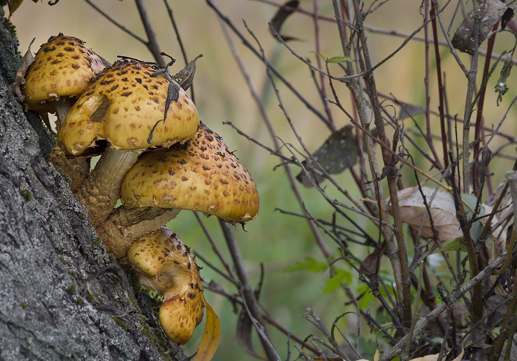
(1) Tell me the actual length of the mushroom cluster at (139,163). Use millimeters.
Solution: 180 mm
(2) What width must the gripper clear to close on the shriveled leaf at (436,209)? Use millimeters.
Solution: 29 mm
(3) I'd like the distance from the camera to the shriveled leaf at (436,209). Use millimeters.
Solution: 423 mm
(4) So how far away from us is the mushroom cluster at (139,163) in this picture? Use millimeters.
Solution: 393 mm
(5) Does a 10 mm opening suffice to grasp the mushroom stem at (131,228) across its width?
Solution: Nope
